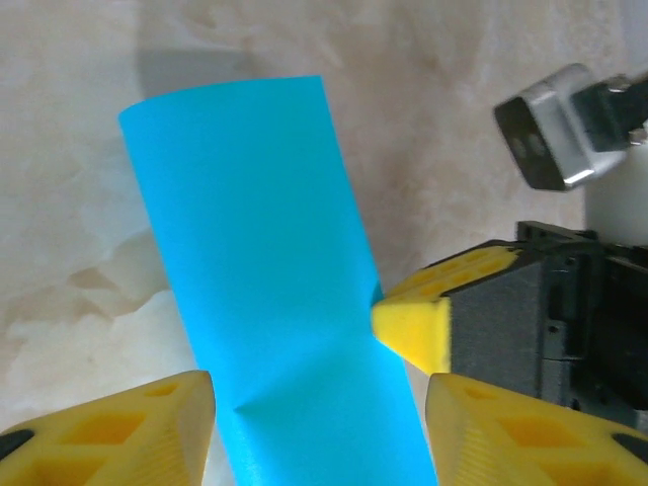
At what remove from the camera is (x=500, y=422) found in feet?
0.23

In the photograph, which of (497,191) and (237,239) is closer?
(237,239)

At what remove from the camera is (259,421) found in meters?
0.15

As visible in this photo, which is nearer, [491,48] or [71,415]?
[71,415]

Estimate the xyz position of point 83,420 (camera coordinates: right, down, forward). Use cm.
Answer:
(-4.1, 3.0, 6.9)

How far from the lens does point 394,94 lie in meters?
0.23

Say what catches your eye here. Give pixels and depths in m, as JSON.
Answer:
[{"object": "paper", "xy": [252, 223], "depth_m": 0.146}]

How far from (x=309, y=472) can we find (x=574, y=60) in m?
0.44

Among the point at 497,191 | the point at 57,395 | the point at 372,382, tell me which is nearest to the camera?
the point at 57,395

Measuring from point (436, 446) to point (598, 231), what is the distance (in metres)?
0.12

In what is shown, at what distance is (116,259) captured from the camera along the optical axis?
145 mm

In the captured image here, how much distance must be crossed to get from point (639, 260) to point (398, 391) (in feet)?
0.34

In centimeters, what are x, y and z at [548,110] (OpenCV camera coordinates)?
(8.2, -4.8, 14.0)

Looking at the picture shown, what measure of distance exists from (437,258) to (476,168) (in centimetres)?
7.8

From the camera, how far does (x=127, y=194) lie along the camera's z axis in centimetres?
14.8

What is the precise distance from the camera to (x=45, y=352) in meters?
0.13

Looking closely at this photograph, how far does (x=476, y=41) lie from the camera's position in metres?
0.29

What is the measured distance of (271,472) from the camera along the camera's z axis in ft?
0.48
